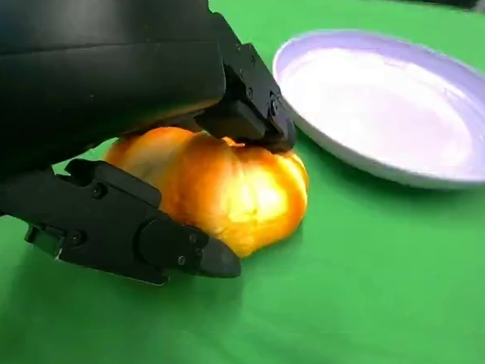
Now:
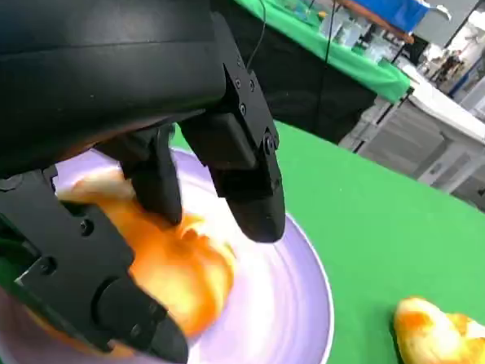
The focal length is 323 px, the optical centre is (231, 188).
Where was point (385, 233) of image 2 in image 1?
out of view
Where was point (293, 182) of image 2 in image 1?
[449, 48]
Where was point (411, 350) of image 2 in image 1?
out of view
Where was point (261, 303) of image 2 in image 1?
[459, 131]
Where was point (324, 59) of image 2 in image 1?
out of view
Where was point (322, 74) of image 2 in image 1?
out of view
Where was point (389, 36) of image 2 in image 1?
out of view
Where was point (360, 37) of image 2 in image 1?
out of view
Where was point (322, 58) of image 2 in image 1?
out of view
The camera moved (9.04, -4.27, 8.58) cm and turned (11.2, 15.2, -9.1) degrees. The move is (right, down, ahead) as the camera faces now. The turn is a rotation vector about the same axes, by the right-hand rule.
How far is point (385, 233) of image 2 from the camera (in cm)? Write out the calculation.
In image 1: out of view, so can't triangulate
Depth ≈ 35.2 cm
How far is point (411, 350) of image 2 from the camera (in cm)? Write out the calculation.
In image 1: out of view, so can't triangulate
Depth ≈ 20.9 cm
